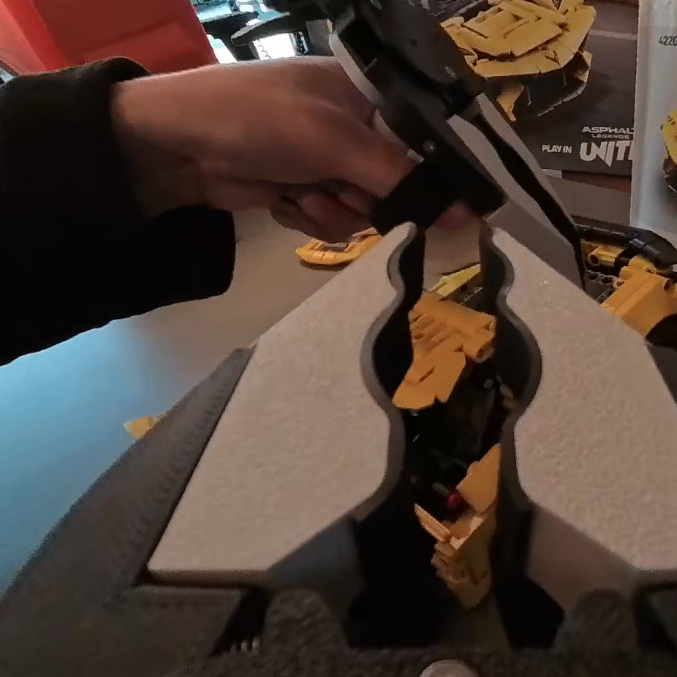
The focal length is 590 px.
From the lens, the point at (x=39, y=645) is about 67 mm away.
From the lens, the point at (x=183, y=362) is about 438 mm away.
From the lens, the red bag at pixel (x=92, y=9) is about 1041 mm away.
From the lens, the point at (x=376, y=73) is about 219 mm away.
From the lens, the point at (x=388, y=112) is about 221 mm away.
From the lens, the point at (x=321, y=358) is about 96 mm away.
